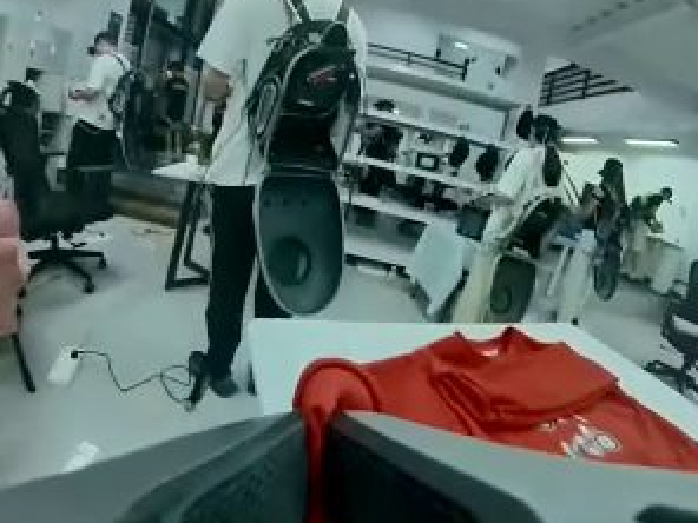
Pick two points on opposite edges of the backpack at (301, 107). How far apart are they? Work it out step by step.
Physical span ≈ 44.1 cm
Endpoints: (291, 165), (318, 19)
Span in the image = √((318 − 291)² + (165 − 19)²) = 148 px
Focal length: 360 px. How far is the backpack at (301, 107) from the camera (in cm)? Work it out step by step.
Depth = focal length × physical span / span in the image = 360 × 44.1 / 148 = 107.3 cm
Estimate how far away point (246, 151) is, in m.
1.09
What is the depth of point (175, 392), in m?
1.36
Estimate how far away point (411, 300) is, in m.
2.85
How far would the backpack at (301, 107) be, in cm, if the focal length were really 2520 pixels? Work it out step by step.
Depth = focal length × physical span / span in the image = 2520 × 44.1 / 148 = 750.9 cm
